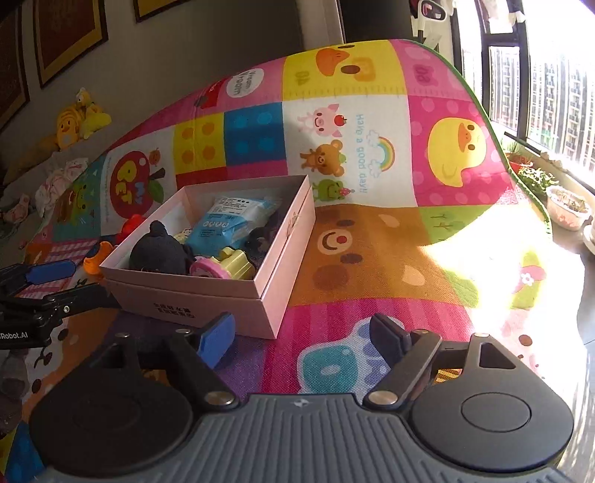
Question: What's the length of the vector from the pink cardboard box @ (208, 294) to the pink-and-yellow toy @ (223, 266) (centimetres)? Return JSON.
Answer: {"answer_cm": 2.7}

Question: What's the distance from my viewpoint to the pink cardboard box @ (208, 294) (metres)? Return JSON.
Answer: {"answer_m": 0.209}

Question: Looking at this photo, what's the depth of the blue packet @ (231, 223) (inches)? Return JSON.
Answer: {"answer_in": 12.1}

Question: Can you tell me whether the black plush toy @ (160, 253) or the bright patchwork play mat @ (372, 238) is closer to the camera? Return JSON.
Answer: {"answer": "black plush toy"}

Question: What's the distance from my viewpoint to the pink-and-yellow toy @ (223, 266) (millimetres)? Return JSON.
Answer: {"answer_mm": 223}

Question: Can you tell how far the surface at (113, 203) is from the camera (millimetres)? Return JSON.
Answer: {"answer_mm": 452}

